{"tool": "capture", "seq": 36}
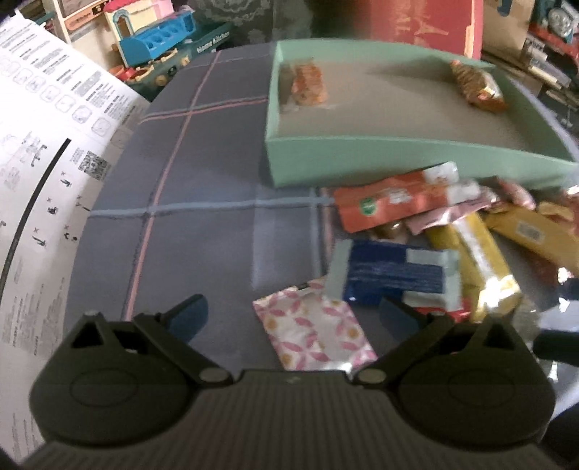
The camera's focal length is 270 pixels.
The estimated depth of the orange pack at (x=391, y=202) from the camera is 19 centimeters.
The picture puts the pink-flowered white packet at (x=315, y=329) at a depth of 17 centimeters.
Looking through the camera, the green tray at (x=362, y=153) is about 20 centimeters away.
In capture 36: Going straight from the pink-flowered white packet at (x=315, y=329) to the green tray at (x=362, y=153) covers 14 centimeters.
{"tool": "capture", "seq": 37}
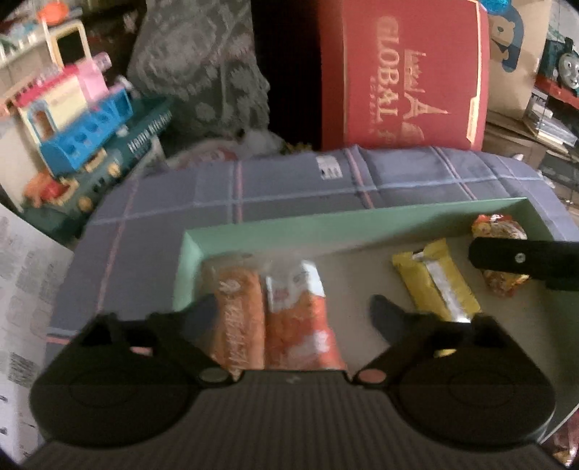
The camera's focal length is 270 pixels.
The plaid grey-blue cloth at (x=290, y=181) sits 33 centimeters from the camera.
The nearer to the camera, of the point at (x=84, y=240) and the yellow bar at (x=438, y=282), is the yellow bar at (x=438, y=282).
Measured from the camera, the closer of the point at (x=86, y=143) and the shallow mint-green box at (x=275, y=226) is the shallow mint-green box at (x=275, y=226).
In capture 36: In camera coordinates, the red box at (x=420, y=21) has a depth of 45 centimeters.
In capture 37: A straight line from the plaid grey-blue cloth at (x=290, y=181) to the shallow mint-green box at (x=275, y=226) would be 12 centimeters long.
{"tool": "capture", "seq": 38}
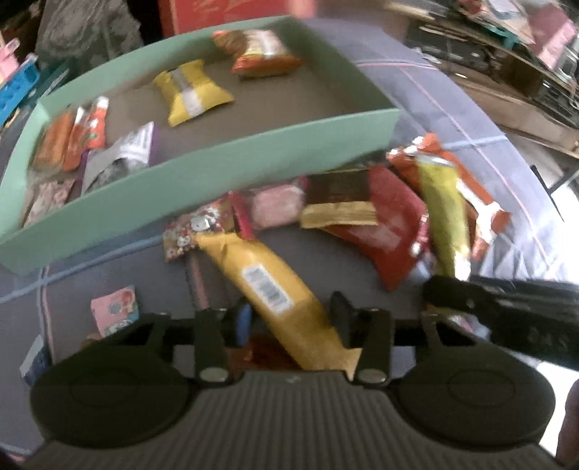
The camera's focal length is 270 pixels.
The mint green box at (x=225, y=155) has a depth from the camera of 16 centimeters.
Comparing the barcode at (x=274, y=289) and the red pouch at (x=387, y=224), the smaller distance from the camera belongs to the barcode.
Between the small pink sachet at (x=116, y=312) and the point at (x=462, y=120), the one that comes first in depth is the small pink sachet at (x=116, y=312).
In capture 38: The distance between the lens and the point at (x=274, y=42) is 25 centimeters.
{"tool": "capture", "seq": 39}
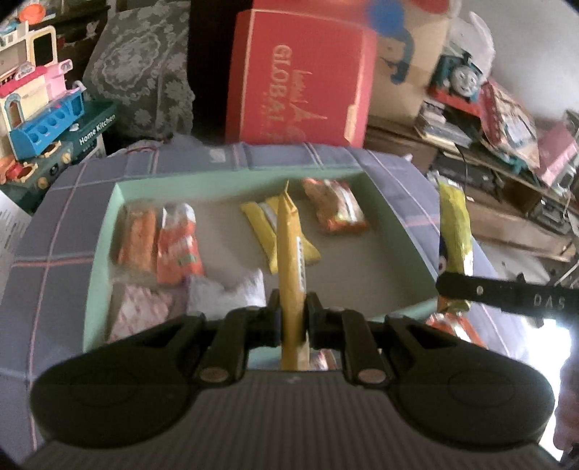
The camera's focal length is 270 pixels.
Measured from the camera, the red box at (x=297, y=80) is 54 centimeters away.
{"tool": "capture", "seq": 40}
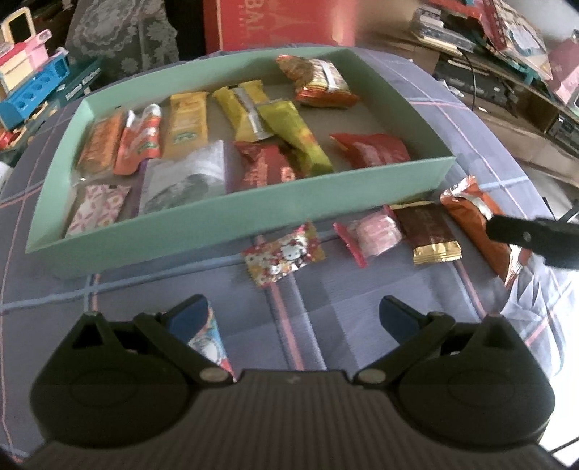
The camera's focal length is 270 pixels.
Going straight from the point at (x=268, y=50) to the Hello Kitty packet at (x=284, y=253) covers 27 centimeters.
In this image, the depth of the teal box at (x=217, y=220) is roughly 18 centimeters.
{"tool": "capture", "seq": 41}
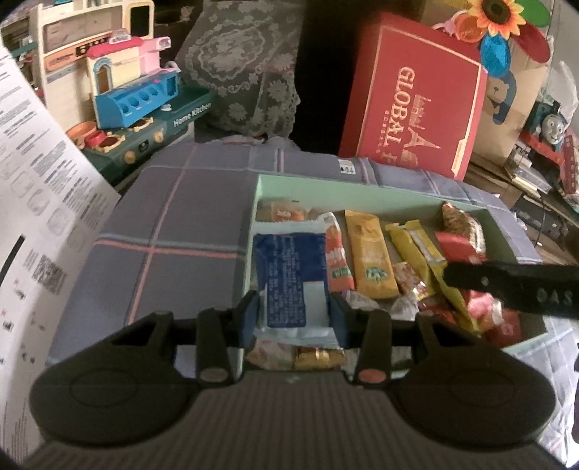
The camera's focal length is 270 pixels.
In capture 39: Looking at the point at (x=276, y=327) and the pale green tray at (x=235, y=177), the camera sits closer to the point at (x=276, y=327).
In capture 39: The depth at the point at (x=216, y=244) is 34 centimeters.
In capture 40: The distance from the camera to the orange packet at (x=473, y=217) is 22 centimeters.
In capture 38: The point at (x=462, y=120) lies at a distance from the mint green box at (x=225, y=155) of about 30 centimeters.
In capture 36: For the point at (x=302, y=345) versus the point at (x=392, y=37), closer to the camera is the point at (x=302, y=345).
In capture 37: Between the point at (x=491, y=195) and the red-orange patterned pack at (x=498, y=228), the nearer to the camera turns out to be the red-orange patterned pack at (x=498, y=228).
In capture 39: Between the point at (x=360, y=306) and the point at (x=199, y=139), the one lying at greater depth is the point at (x=199, y=139).
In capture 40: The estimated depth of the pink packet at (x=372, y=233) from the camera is 21 centimeters.
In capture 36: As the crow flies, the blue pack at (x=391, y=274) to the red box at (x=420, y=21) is 65 centimeters.
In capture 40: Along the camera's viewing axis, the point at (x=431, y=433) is 4 centimeters out.
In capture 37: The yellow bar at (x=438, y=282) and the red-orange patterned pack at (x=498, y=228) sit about 9 centimeters from each other.
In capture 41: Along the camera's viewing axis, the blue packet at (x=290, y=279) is 16 centimeters out.
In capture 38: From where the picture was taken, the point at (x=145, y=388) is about 5 centimeters away.
